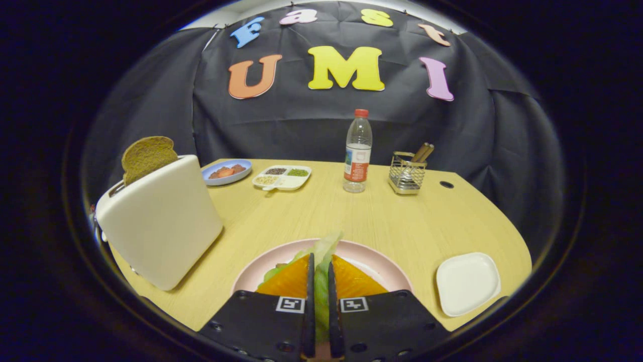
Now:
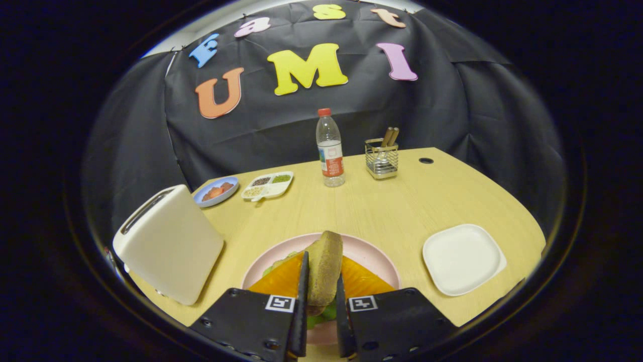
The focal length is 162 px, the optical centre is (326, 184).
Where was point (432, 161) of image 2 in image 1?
[452, 186]
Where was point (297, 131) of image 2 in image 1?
[322, 129]
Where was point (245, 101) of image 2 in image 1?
[276, 89]
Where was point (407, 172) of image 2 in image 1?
[428, 192]
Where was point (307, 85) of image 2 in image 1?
[343, 85]
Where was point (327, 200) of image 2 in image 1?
[345, 204]
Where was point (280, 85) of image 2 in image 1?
[315, 79]
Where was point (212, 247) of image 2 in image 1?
[208, 231]
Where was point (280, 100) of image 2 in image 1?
[312, 94]
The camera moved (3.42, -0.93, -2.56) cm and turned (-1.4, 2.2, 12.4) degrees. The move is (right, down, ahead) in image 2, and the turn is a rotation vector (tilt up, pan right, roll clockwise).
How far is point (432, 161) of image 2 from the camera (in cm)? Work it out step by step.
Same point in image 1: (452, 186)
Lens distortion: too large to triangulate
Depth by eye ~ 51.2 cm
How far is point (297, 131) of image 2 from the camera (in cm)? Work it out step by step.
Same point in image 1: (322, 129)
Lens distortion: too large to triangulate
Depth by eye ~ 70.5 cm
